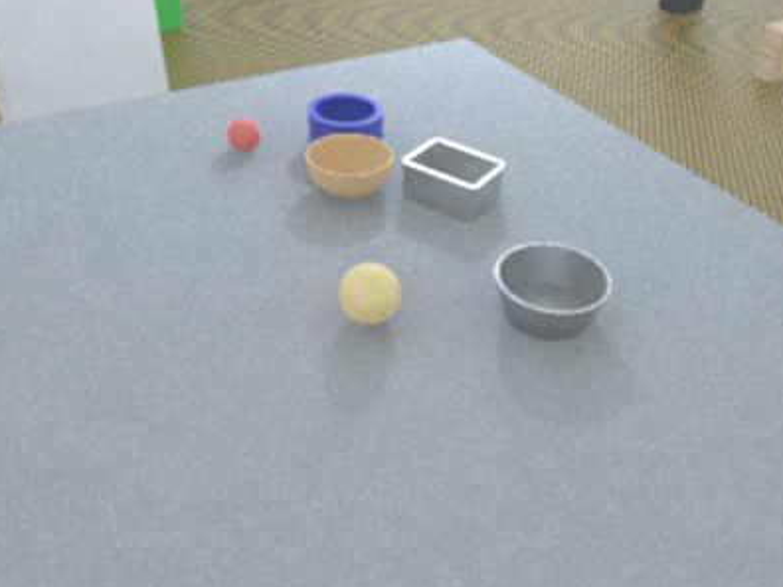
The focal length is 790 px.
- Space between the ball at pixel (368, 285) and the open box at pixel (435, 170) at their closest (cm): 17.0
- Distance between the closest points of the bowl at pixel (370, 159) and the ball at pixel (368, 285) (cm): 16.0
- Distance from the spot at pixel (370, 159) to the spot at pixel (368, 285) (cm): 29.0
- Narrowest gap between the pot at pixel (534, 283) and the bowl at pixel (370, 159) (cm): 19.6
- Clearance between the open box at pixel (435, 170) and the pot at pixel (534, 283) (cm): 11.4
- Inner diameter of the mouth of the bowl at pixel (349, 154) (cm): 9.4
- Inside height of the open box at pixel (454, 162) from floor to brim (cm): 4.3
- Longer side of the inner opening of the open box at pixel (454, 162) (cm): 9.1
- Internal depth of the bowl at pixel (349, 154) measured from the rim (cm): 4.3
